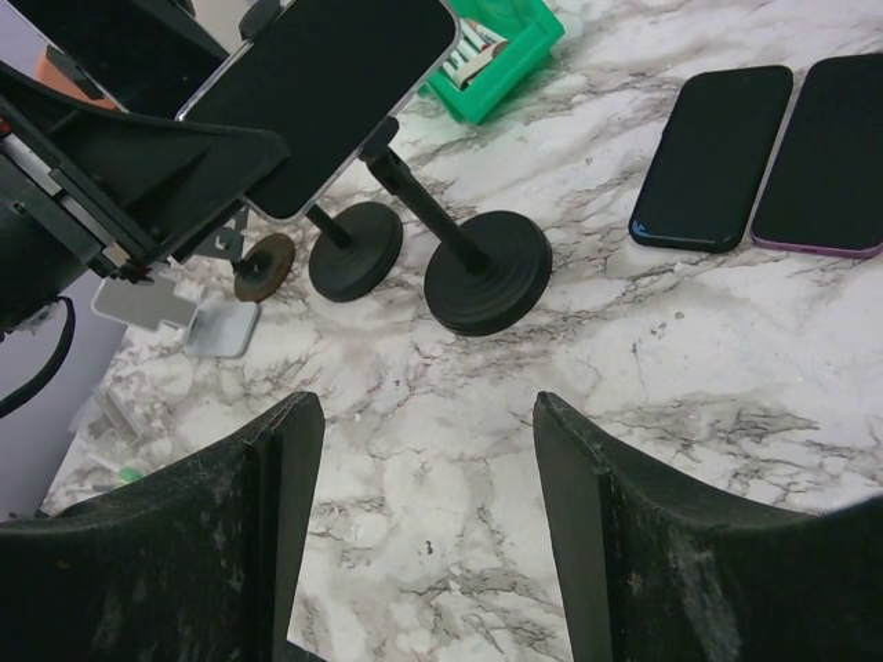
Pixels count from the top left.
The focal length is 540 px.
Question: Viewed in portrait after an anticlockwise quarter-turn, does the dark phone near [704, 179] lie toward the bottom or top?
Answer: top

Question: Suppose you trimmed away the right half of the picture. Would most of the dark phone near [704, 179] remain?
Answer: no

